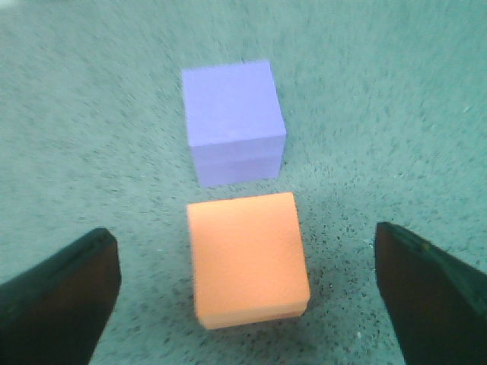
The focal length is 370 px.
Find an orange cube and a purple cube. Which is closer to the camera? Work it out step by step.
Orange cube: pixel (249, 265), depth ≈ 19.0 cm
Purple cube: pixel (236, 127), depth ≈ 23.2 cm
Comparison: 19.0 < 23.2
Closer to the camera: orange cube
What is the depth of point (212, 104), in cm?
24.0
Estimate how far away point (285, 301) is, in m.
0.18
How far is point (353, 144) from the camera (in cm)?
29.6
